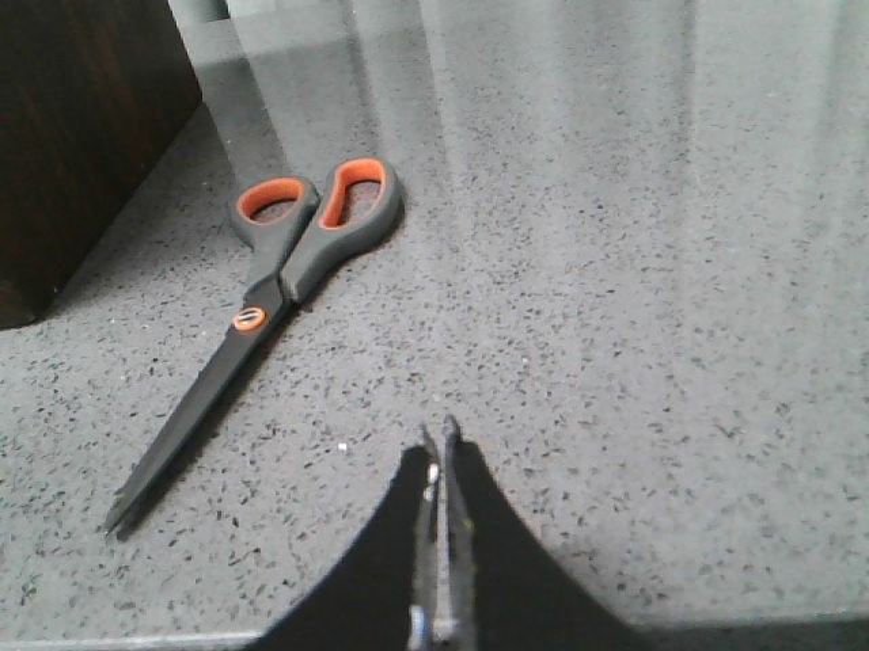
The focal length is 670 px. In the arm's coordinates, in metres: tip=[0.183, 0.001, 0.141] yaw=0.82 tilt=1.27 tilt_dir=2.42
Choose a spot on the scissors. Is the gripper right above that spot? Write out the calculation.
Scissors: at (277, 277)
Going straight down, the gripper lands at: (469, 617)
Gap right in the image ≈ -0.065 m
Gap up in the image ≈ 0.135 m
Image right, in the arm's axes = (cos(yaw), sin(yaw)) = (cos(0.82), sin(0.82)) = (0.682, 0.731)
Image up, in the arm's axes = (-sin(yaw), cos(yaw)) = (-0.731, 0.682)
Move = gap right × image right + gap up × image up = -0.065 × (0.682, 0.731) + 0.135 × (-0.731, 0.682) = (-0.143, 0.045) m
Target = tip + move = (0.183, 0.001) + (-0.143, 0.045) = (0.040, 0.046) m
Distance to move = √((-0.143)² + 0.045²) = 0.150 m
Lined up (within 0.02 m)? 0.150 ≥ 0.02, so no
